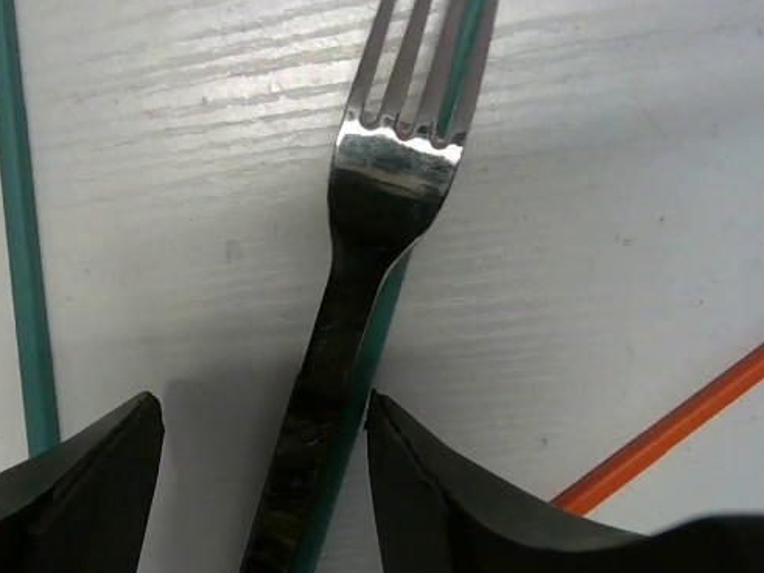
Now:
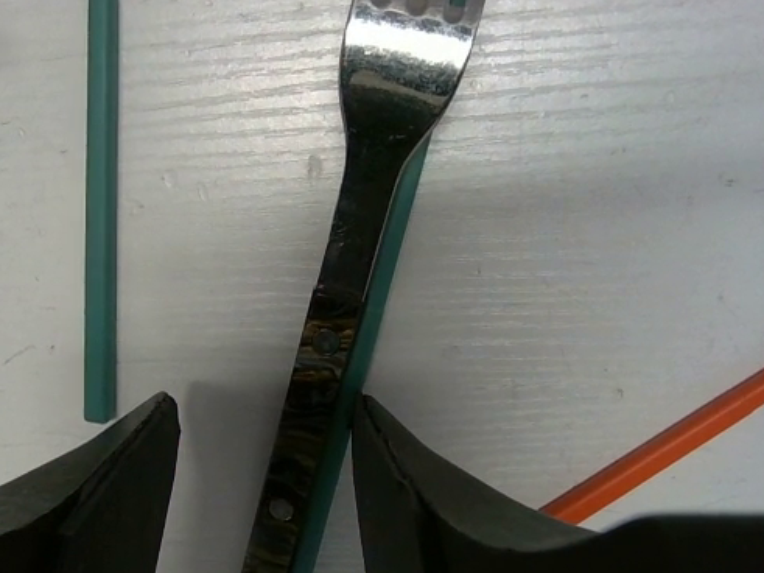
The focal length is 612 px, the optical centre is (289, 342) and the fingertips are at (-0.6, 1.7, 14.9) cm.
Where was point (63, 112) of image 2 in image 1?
out of view
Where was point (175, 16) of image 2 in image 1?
[82, 116]
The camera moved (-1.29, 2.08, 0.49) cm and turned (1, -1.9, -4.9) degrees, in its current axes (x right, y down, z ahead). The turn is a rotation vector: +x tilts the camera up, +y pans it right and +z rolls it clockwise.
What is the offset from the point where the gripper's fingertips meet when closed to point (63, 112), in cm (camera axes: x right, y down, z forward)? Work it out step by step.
Same point in image 1: out of view, so can't triangulate
Depth ~ 14.7 cm
Right of the camera = (x - centre x) * depth / focal length = (63 - 289) * 14.7 / 612 = -5.4 cm
Down from the camera = (y - centre y) * depth / focal length = (112 - 342) * 14.7 / 612 = -5.5 cm
From the fingertips = (right, down, depth) - fingertips = (-5.4, -5.5, 14.7) - (-0.6, 1.7, 14.9) = (-4.8, -7.2, -0.2) cm
If I closed now, would that point be between the fingertips? no
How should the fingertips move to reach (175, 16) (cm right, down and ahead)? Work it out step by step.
Same point in image 1: (82, 116)
Lens distortion: small
Without the rotation = (82, 116) rotated by (-1, 1.9, 4.9) degrees = (125, 115)
Shift in y = 115 - 16 = 99 px
Pixels from centre = 115 - 342 = -227 px
Depth = (focal length * move down - pixels from centre * move ahead) / shift = (612 * 2.08 - (-227) * 0.49) / 99 = (1272.96 - (-111.23)) / 99 = 1384.19 / 99 = 14.0 cm
Right of the camera = (x - centre x) * depth / focal length = (175 - 289) * 14.0 / 612 = -2.6 cm
Down from the camera = (y - centre y) * depth / focal length = (16 - 342) * 14.0 / 612 = -7.5 cm
From the fingertips = (right, down, depth) - fingertips = (-2.6, -7.5, 14.0) - (-0.6, 1.7, 14.9) = (-2.0, -9.2, -0.9) cm
If I closed now, would that point be between the fingertips? no
